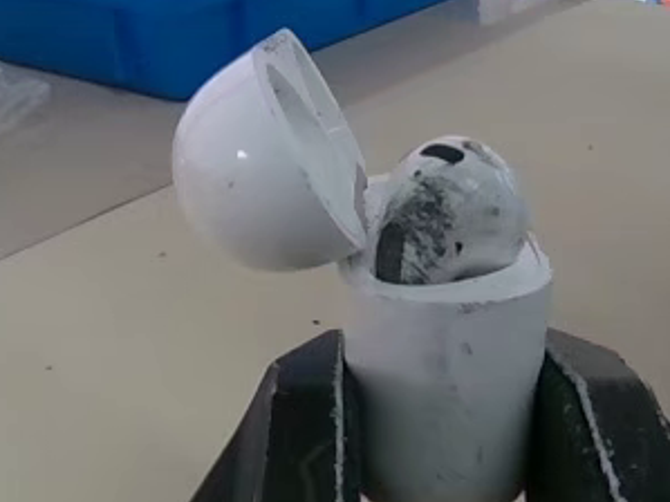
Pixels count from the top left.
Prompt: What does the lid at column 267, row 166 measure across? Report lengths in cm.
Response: 1.7 cm

